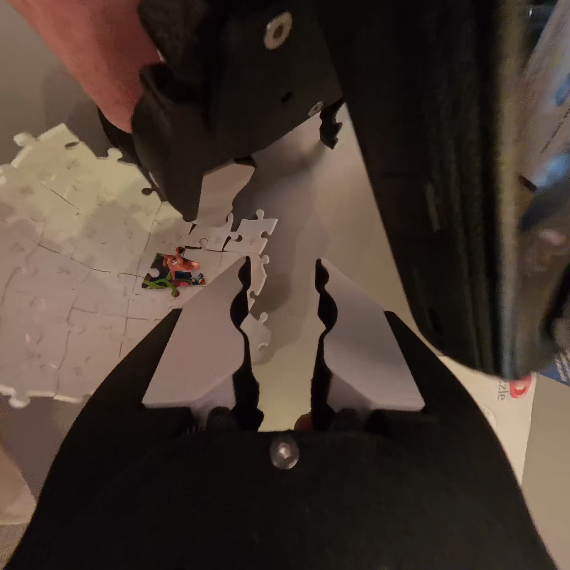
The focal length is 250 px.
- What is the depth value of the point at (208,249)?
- 172 millimetres
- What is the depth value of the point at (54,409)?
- 174 millimetres
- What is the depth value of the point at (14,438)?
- 172 millimetres
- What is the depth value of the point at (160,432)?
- 56 millimetres
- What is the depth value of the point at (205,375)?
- 69 millimetres
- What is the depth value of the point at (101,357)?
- 128 millimetres
